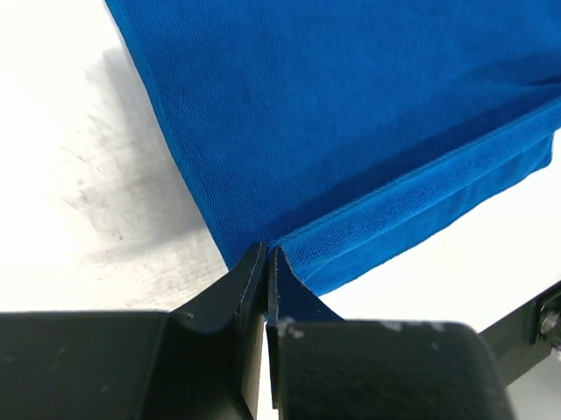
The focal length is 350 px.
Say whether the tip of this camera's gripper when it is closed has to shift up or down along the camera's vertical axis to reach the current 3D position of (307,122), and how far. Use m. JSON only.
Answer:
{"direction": "up", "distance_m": 0.067}

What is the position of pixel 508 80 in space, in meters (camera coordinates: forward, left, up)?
(0.235, -0.159, 0.092)

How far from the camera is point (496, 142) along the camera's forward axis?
0.716ft

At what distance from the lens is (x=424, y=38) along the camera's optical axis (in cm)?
20.2

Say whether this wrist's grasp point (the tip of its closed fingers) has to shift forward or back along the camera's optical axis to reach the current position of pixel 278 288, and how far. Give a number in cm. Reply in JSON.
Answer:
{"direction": "back", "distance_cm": 5.5}

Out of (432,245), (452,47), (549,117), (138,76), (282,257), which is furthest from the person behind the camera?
(432,245)

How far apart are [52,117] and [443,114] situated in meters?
0.218

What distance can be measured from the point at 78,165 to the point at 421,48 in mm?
197

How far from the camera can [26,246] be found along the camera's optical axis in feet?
0.508

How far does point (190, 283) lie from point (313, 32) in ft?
0.492

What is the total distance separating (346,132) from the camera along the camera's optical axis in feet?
0.654

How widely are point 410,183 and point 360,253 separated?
5.9 cm

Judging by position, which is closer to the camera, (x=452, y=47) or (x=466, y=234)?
(x=452, y=47)

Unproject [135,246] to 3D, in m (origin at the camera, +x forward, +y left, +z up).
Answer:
(0.176, 0.073, -0.017)

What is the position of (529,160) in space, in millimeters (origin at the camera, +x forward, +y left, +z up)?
(272, -200, 43)

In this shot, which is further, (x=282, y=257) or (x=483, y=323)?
(x=483, y=323)

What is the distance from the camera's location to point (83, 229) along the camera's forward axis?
163 millimetres

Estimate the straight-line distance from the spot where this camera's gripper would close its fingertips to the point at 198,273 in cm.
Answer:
6.5

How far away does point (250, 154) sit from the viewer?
7.10 inches

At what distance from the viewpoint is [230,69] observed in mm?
164

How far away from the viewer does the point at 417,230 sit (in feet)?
0.814

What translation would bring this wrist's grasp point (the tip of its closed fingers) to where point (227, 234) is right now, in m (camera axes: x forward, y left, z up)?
(0.036, 0.022, 0.006)

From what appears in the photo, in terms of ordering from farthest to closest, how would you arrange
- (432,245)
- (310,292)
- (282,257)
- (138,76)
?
(432,245) → (138,76) → (282,257) → (310,292)

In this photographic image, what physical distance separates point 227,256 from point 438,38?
181mm

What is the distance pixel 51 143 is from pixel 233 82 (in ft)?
0.279

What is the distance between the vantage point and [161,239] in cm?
18.1
